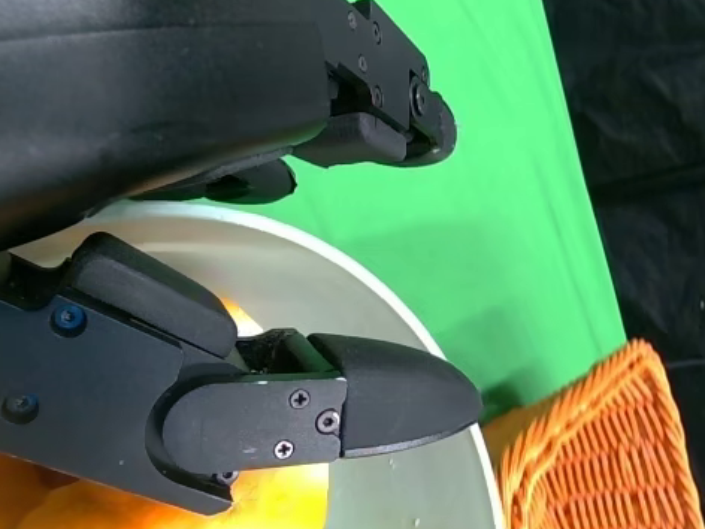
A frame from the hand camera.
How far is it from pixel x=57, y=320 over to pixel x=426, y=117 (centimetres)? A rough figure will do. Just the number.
11
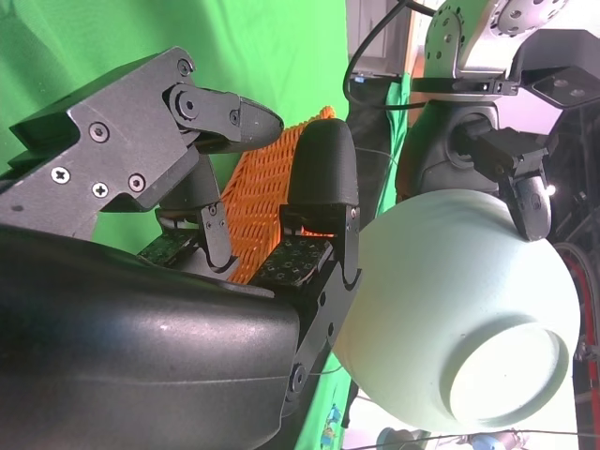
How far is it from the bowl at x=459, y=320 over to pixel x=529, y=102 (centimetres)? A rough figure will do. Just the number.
260
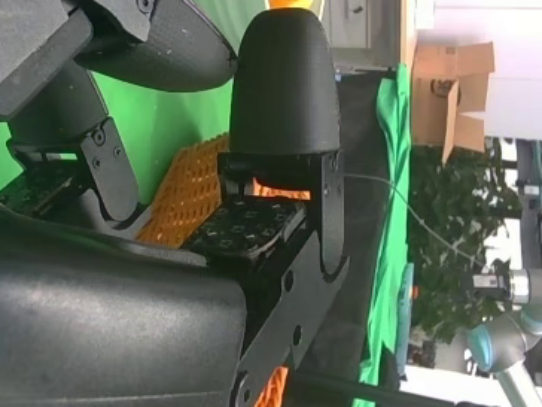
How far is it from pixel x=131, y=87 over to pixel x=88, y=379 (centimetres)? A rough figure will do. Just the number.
32
